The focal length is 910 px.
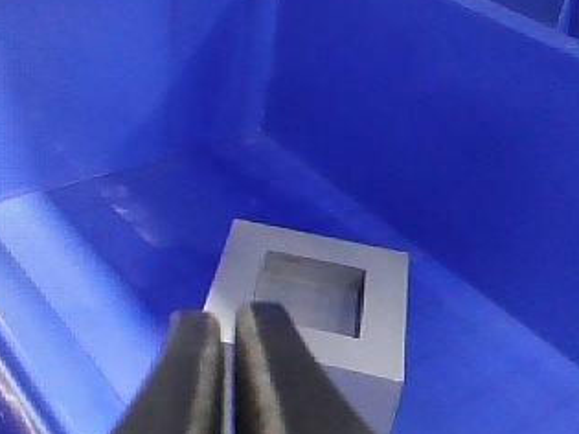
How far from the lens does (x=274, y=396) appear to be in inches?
3.72

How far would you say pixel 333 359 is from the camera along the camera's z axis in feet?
1.29

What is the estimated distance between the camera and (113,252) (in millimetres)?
552

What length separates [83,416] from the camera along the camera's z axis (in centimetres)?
23.7

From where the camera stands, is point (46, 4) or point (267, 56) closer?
point (46, 4)

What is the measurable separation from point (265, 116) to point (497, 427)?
29.7 cm

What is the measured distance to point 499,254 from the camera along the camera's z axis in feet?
1.79

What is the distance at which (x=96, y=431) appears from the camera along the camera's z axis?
0.768ft

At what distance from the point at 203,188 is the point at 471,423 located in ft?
0.79

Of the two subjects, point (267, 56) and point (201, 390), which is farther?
point (267, 56)

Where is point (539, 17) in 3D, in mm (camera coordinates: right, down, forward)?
(185, -149, 682)

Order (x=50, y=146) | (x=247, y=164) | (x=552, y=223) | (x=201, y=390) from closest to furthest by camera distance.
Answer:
(x=201, y=390)
(x=552, y=223)
(x=50, y=146)
(x=247, y=164)

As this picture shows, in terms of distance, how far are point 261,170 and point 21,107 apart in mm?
181

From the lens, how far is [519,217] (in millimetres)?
529

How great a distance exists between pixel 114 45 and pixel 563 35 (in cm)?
26.8

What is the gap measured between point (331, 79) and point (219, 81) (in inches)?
3.26

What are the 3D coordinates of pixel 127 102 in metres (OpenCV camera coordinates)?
(-0.108, -0.077, 0.597)

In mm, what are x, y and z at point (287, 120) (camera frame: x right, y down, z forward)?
(-1, -71, 665)

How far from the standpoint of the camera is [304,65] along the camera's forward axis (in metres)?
0.63

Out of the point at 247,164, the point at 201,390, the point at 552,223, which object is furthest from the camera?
the point at 247,164

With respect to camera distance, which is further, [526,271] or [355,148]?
[355,148]

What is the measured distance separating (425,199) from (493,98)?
0.290 ft

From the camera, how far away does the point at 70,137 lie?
22.93 inches
